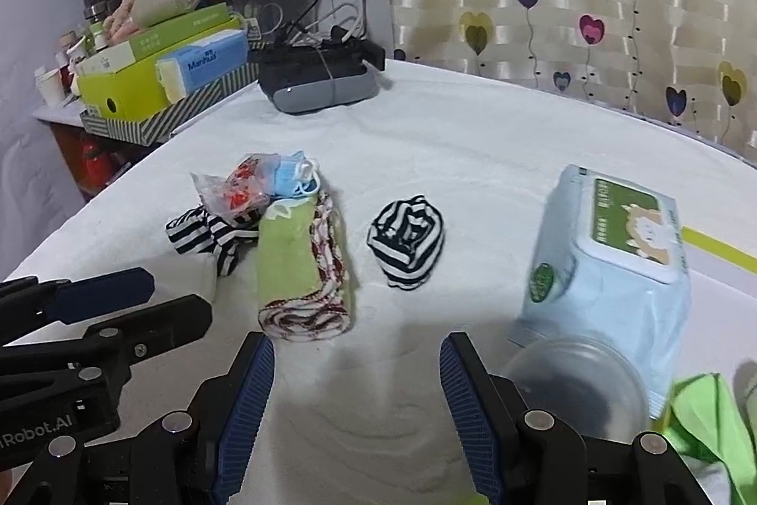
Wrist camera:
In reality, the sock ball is 5 centimetres wide.
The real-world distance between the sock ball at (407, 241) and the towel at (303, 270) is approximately 7 centimetres.
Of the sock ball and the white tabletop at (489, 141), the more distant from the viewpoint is the white tabletop.
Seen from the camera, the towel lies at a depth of 23 centimetres.
